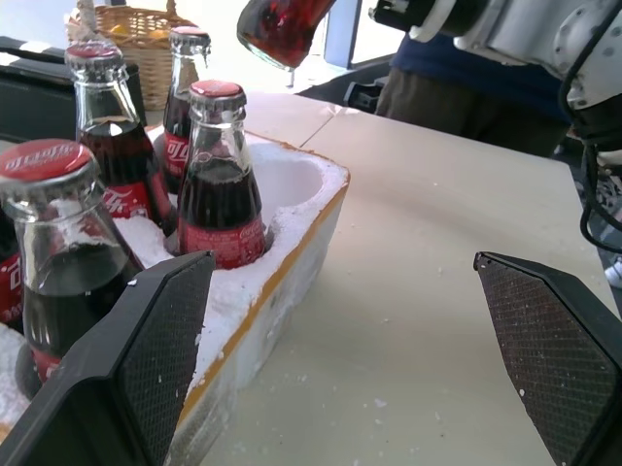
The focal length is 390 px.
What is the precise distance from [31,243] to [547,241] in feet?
1.590

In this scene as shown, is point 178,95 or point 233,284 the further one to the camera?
point 178,95

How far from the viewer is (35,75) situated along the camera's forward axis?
418mm

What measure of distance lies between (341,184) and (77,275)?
0.188 m

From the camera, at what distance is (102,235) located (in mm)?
136

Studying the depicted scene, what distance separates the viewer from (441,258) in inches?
15.38

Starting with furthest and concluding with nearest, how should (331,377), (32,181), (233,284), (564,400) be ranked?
(331,377) → (233,284) → (32,181) → (564,400)

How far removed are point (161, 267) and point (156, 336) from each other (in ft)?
0.067

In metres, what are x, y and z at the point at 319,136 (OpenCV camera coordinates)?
(0.013, -0.158, 0.614)

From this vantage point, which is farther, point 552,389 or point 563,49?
point 563,49

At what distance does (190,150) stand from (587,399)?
0.190m

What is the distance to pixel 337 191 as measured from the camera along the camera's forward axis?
275 mm

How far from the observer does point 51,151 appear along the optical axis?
0.122m

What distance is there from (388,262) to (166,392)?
1.057 feet

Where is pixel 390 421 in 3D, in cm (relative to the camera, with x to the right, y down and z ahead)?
(5.2, 12.2, 25.0)

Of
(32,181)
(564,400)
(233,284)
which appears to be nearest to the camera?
(564,400)

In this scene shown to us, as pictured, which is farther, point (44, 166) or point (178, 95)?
point (178, 95)

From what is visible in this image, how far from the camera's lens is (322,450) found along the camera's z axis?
231 mm

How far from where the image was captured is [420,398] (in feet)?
0.868

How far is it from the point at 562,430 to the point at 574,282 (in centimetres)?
2.7

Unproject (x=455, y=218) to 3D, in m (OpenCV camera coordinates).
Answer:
(0.171, -0.019, 0.456)

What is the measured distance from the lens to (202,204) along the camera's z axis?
20.7 cm

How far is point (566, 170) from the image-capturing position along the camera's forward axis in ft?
2.171
